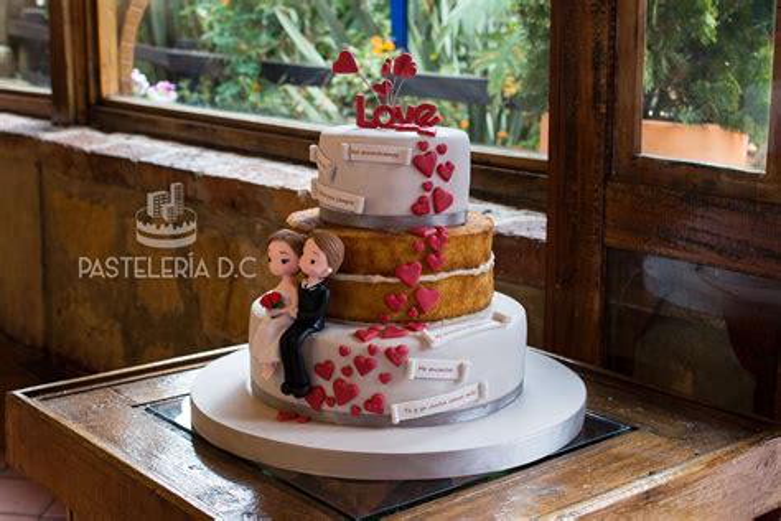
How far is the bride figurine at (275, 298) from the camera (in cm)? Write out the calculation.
Edges: (292, 229), (262, 376)
Physical span ≈ 16.9 cm
Span in pixels = √((292 - 262)² + (376 - 229)²) = 150 px
Focal length ≈ 1160 px
Distance from the camera = focal length · physical span / span in pixels = 1160 · 16.9 / 150 = 130.7 cm
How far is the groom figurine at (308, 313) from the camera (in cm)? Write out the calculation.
Edges: (328, 231), (286, 395)
Physical span ≈ 18.8 cm
Span in pixels = √((328 - 286)² + (395 - 231)²) = 169 px
Distance from the camera = focal length · physical span / span in pixels = 1160 · 18.8 / 169 = 129.0 cm
